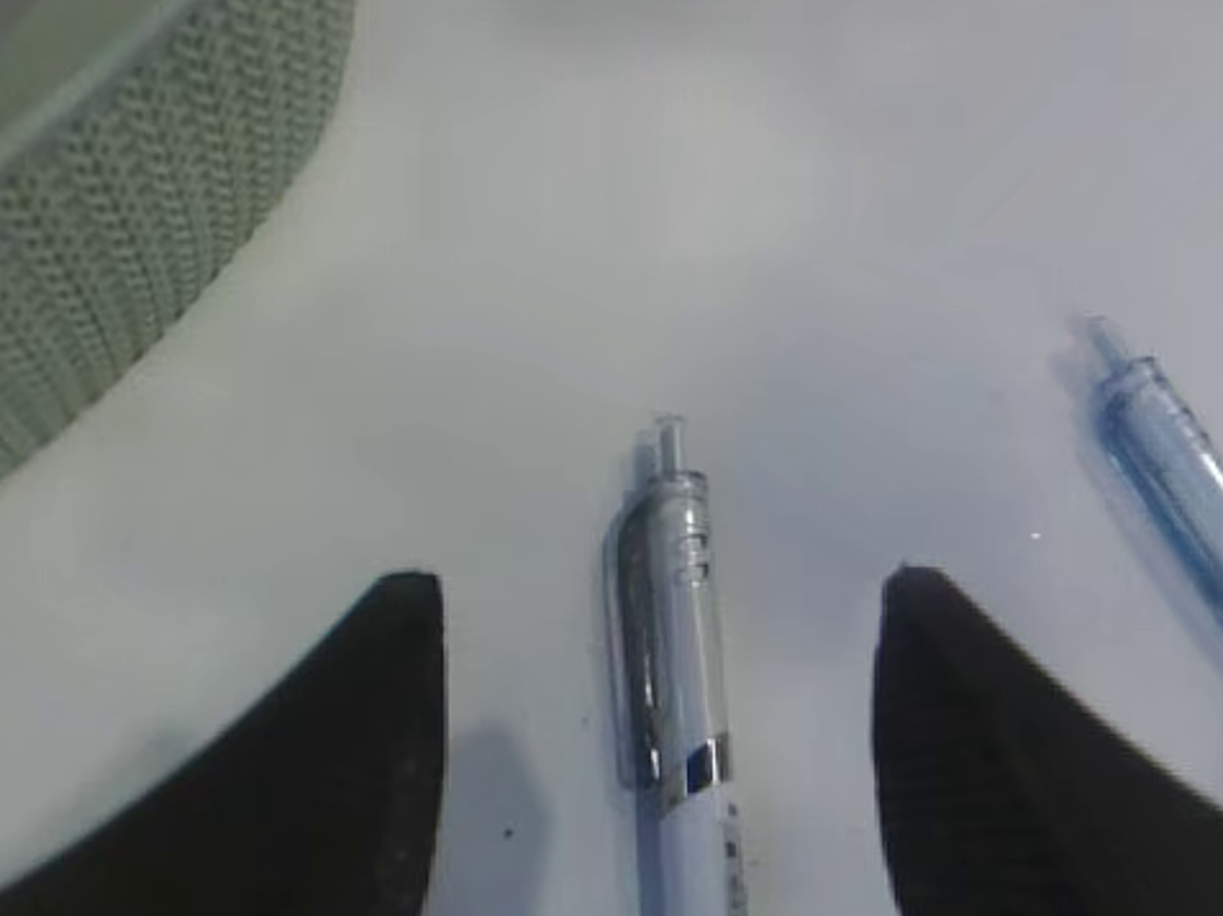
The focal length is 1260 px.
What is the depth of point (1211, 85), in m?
0.270
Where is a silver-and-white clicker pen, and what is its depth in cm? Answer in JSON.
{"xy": [675, 727], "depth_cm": 18.9}
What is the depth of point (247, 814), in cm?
7.8
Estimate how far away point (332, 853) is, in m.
0.083
